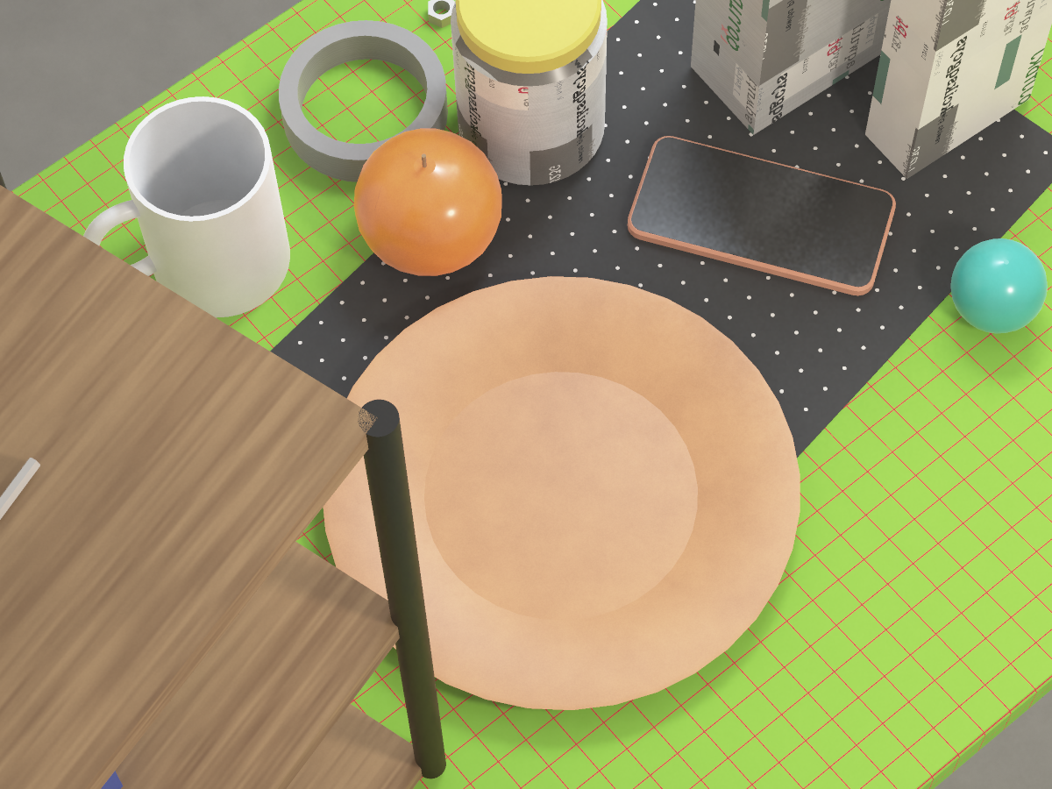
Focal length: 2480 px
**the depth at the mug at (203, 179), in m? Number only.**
1.4

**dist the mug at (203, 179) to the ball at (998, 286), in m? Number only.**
0.5

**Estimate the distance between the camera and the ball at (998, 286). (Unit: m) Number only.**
1.4

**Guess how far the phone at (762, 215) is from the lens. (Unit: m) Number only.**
1.4

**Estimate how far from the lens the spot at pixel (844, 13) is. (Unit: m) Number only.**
1.4

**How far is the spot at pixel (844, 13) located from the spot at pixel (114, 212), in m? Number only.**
0.4

